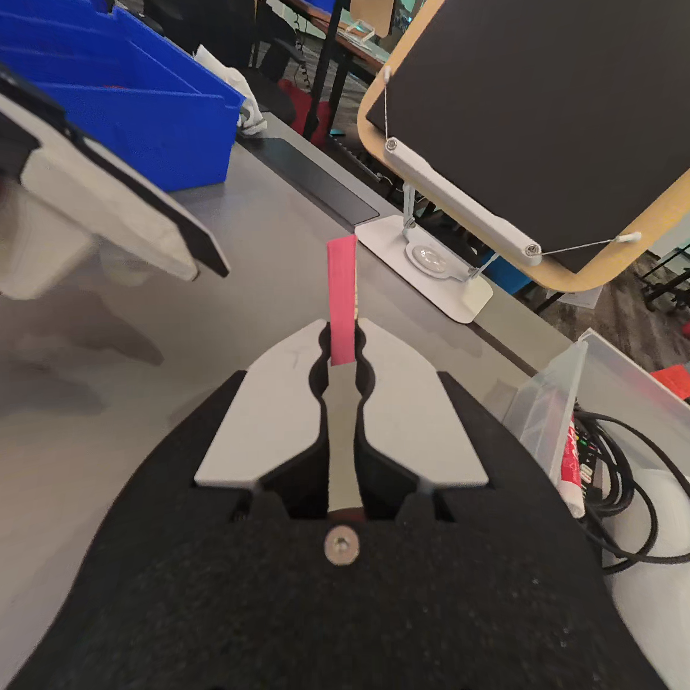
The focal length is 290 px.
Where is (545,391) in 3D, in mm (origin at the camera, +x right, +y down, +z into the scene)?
(193, 45, 279)

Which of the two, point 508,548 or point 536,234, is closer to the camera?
point 508,548

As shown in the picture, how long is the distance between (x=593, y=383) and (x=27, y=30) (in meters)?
0.713

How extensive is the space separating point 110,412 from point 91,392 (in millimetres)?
19

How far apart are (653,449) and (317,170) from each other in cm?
60.4

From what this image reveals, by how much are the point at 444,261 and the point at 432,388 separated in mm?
440

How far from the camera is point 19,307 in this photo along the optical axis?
0.207 metres

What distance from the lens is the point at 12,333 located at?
196 millimetres

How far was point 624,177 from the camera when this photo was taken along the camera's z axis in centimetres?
26.7

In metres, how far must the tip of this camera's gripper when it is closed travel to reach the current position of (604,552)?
0.310

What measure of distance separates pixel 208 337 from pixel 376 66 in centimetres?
244.6

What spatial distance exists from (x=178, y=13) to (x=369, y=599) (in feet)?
5.423

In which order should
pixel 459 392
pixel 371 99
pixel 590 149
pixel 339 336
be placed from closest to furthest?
pixel 459 392 → pixel 339 336 → pixel 590 149 → pixel 371 99

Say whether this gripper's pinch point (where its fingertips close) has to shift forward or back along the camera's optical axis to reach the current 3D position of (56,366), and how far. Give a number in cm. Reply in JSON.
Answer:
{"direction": "forward", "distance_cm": 5.1}

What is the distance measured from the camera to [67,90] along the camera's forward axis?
0.209 meters

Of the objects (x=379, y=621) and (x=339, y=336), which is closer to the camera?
(x=379, y=621)

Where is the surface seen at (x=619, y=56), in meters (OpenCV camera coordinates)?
(0.251, -0.265, 0.265)

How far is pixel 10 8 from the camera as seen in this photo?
0.291 m

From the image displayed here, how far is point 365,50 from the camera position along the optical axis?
6.407ft

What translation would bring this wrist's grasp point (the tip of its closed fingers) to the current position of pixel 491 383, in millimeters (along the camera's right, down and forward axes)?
(180, 57, 211)

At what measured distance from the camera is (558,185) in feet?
0.927

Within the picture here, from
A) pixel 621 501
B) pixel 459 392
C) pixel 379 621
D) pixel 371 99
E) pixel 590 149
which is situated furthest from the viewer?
pixel 371 99

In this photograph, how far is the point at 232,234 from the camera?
1.117ft

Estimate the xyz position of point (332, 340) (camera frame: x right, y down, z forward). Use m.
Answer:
(-0.005, -0.002, 0.118)

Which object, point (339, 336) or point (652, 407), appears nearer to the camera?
point (339, 336)

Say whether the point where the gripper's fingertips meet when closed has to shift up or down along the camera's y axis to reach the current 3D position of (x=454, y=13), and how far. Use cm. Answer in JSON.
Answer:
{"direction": "up", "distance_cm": 33.3}

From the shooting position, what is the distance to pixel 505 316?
0.468 m
